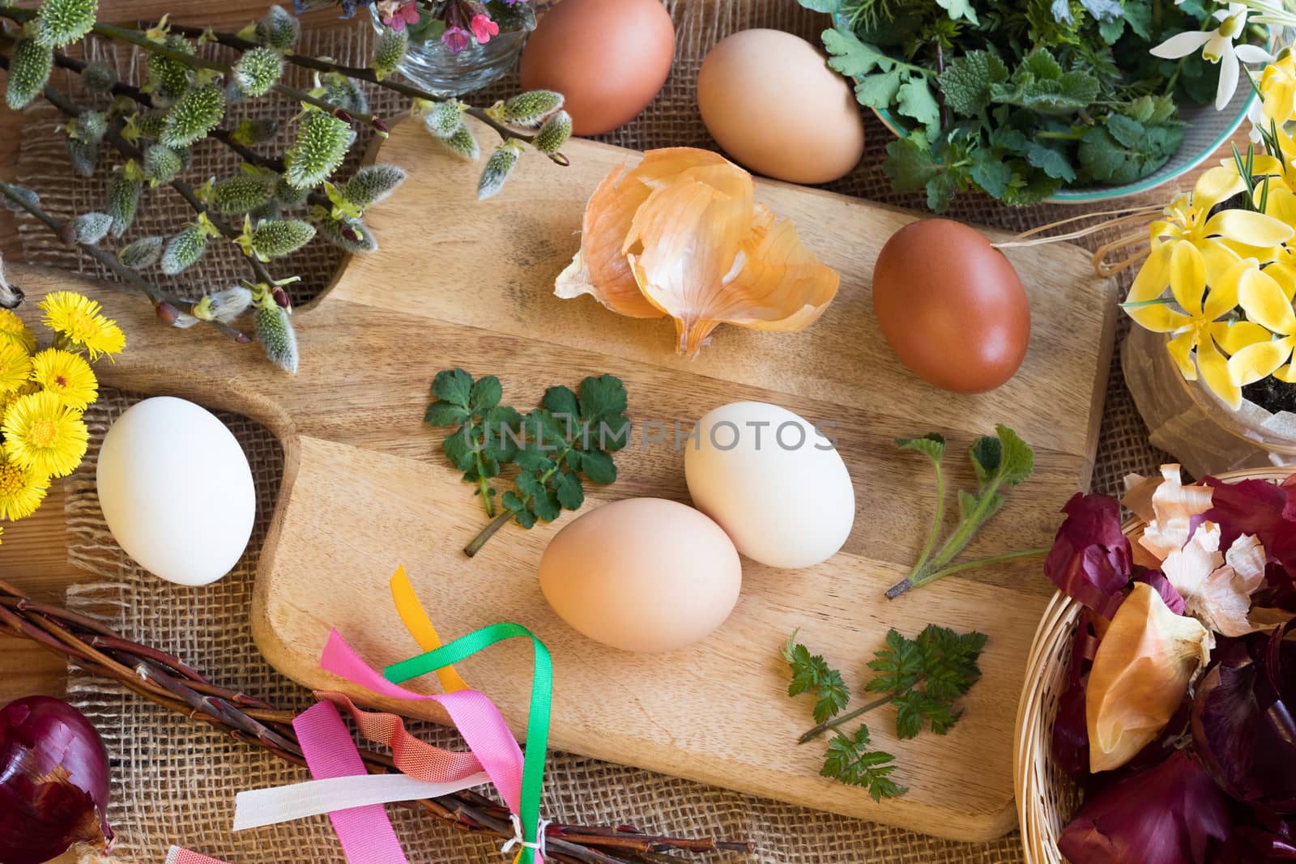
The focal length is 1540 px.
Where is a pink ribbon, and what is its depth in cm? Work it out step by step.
Location: (460, 712)
Endpoints: (326, 643), (520, 767)
Span in the image = √((520 - 326)² + (767 - 643)²) = 230 px
Real span ≈ 6.5 cm
Distance = focal length × real span / span in the image = 1540 × 6.5 / 230 = 43.5 cm
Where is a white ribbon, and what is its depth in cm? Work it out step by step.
Location: (337, 796)
Endpoints: (236, 809), (488, 777)
Span in the image = √((488 - 236)² + (809 - 777)²) = 254 px
Real span ≈ 7.1 cm
Distance = focal length × real span / span in the image = 1540 × 7.1 / 254 = 43.0 cm
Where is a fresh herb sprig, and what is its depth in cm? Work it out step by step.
Location: (529, 443)
Endpoints: (444, 443), (625, 446)
Span in the image = √((625 - 444)² + (446 - 443)²) = 181 px
Real span ≈ 5.5 cm
Distance = focal length × real span / span in the image = 1540 × 5.5 / 181 = 46.8 cm
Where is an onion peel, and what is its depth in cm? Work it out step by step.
Location: (695, 252)
Endpoints: (583, 220), (835, 293)
Span in the image = √((835 - 583)² + (293 - 220)²) = 262 px
Real span ≈ 8.0 cm
Distance = focal length × real span / span in the image = 1540 × 8.0 / 262 = 47.0 cm
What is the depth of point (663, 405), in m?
0.476
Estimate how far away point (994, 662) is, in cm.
45.7
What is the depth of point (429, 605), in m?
0.454
